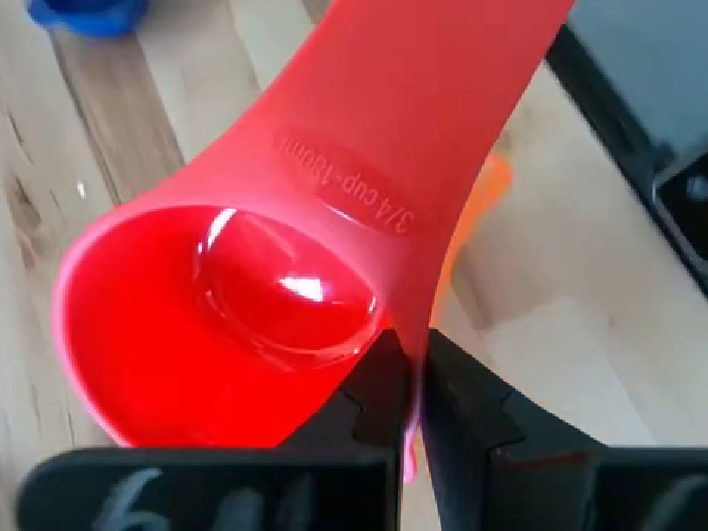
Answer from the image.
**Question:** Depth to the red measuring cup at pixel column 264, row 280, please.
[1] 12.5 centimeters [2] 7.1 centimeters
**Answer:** [1]

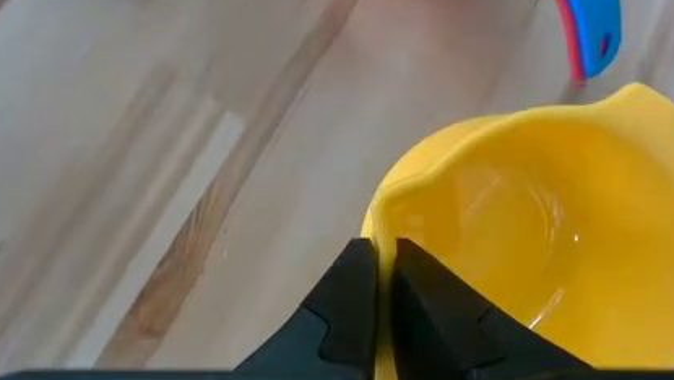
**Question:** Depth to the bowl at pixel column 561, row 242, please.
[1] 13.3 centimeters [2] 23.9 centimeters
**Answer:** [1]

